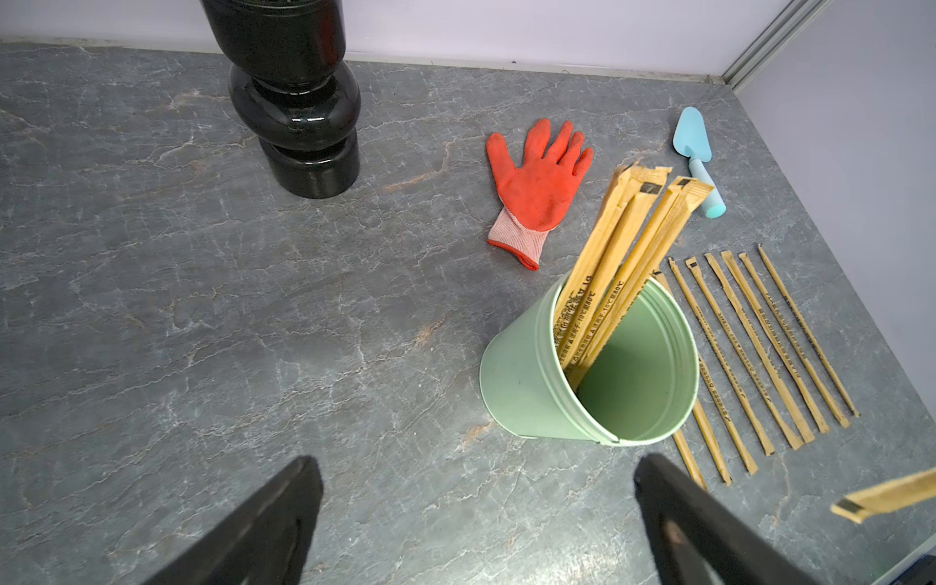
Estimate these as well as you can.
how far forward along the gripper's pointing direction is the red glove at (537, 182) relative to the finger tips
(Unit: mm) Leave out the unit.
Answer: 371
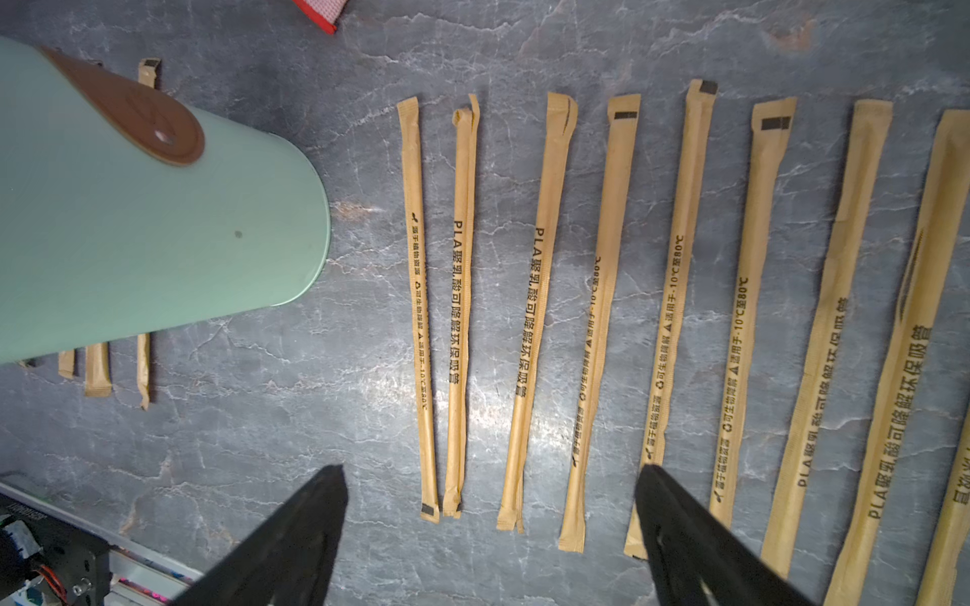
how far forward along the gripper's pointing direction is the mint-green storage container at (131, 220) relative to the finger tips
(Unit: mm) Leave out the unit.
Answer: 51
